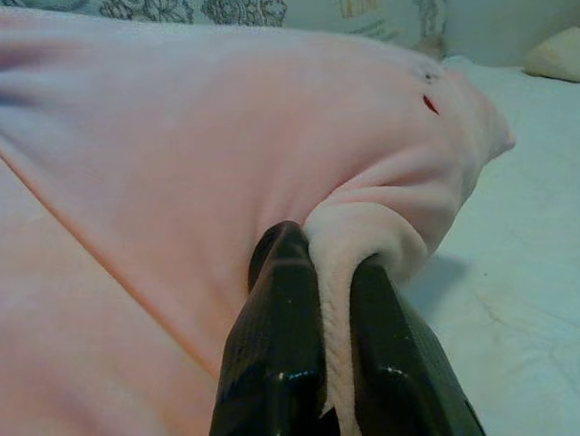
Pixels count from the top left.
Q: How far off is pixel (29, 94) from whoever took this picture, in centimetres? Leave out the unit.
A: 13.2
Q: Give me the depth of pixel (73, 49). Use centimetres. Leave out the unit.
A: 13.5
Q: Depth estimate for pixel (112, 167), please. Use centimetres. Leave out the unit.
A: 11.6
Q: Pixel (149, 326) is how far from the camera, in centimetres? Leave out the unit.
A: 9.6
